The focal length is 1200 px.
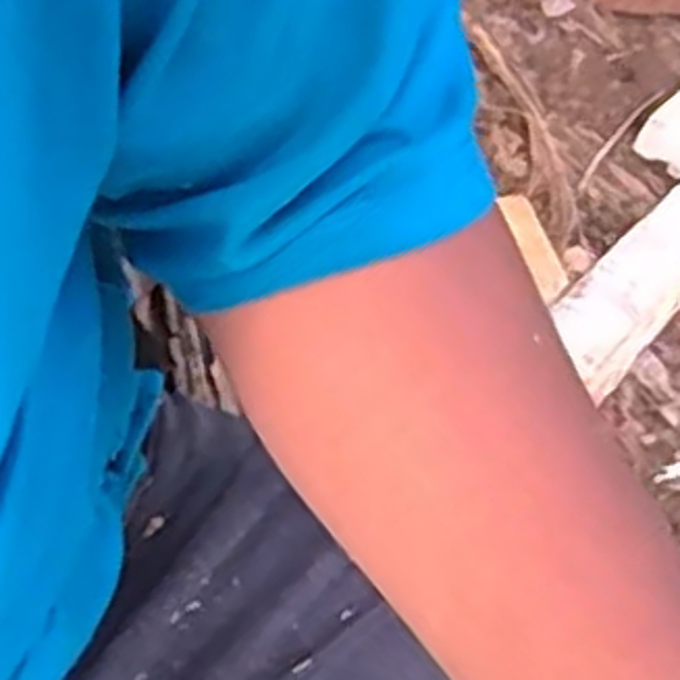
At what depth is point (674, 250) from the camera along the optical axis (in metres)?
0.845

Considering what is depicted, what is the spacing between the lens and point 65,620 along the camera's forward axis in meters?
0.335

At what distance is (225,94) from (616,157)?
66.8 centimetres

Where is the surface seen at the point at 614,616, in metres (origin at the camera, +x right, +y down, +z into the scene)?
(0.057, 0.057, 0.270)

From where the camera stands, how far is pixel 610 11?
0.993m

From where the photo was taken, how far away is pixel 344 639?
41.7cm

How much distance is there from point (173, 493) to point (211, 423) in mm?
56

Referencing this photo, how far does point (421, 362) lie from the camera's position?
0.295 m

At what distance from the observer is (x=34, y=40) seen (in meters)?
0.218

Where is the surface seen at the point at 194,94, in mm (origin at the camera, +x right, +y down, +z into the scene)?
(-34, -57, 273)

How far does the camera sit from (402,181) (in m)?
0.313

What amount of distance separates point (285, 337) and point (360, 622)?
0.483 ft

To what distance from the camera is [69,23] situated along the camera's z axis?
0.224 meters

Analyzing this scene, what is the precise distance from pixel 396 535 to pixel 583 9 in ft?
2.518

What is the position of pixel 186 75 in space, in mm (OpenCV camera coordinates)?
(-35, -60, 266)

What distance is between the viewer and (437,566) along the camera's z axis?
0.288m

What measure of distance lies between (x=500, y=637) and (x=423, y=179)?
0.113 meters
